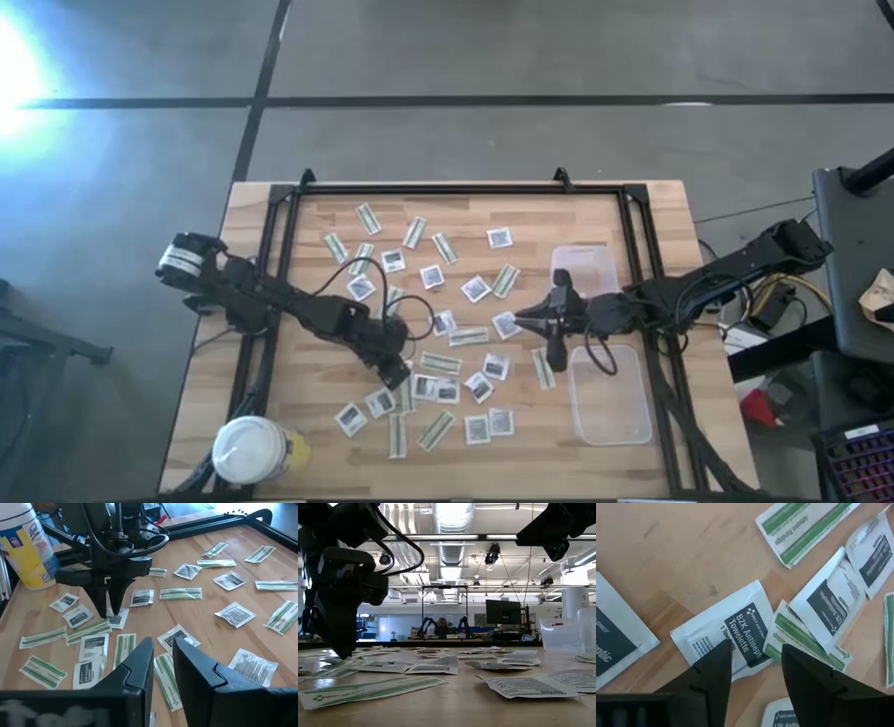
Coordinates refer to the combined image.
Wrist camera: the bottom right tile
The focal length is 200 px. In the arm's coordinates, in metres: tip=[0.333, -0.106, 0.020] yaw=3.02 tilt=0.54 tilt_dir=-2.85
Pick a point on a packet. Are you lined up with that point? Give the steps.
Packet: at (726, 627)
Spot straight below the gripper: (748, 647)
Error right in the image ≈ -0.014 m
Error up in the image ≈ 0.012 m
Image right, in the arm's axes = (cos(yaw), sin(yaw)) = (cos(3.02), sin(3.02)) = (-0.993, 0.121)
Image up, in the arm's axes = (-sin(yaw), cos(yaw)) = (-0.121, -0.993)
Move = error right * image right + error up * image up = -0.014 * (-0.993, 0.121) + 0.012 * (-0.121, -0.993) = (0.012, -0.014) m
New position = tip + move = (0.333, -0.106) + (0.012, -0.014) = (0.345, -0.120) m
Distance to move = sqrt(0.012^2 + (-0.014)^2) = 0.018 m
Lined up (within 0.02 m)? 0.018 < 0.02, so yes
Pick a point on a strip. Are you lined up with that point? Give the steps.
Strip: at (798, 525)
Spot straight below the gripper: (748, 647)
Error right in the image ≈ 0.032 m
Error up in the image ≈ 0.070 m
Image right, in the arm's axes = (cos(yaw), sin(yaw)) = (cos(3.02), sin(3.02)) = (-0.993, 0.121)
Image up, in the arm's axes = (-sin(yaw), cos(yaw)) = (-0.121, -0.993)
Move = error right * image right + error up * image up = 0.032 * (-0.993, 0.121) + 0.070 * (-0.121, -0.993) = (-0.040, -0.066) m
New position = tip + move = (0.333, -0.106) + (-0.040, -0.066) = (0.293, -0.172) m
Distance to move = sqrt((-0.040)^2 + (-0.066)^2) = 0.077 m
Lined up (within 0.02 m)? 0.077 >= 0.02, so no
